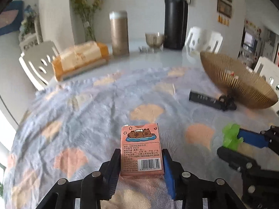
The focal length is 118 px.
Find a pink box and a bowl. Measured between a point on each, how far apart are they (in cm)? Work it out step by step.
Pink box: at (141, 149), depth ~ 11.0 cm
Bowl: at (237, 85), depth ~ 15.8 cm
Gap across the image ~ 20.5 cm
Depth gap = 15.8 - 11.0 = 4.8 cm
Distance = sqrt(gap across the image**2 + depth gap**2) = sqrt(20.5**2 + 4.8**2) = 21.1 cm
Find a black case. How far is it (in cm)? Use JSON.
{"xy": [202, 98], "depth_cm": 20.6}
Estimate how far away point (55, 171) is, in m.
0.12
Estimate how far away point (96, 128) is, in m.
0.17
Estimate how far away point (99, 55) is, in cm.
32.6
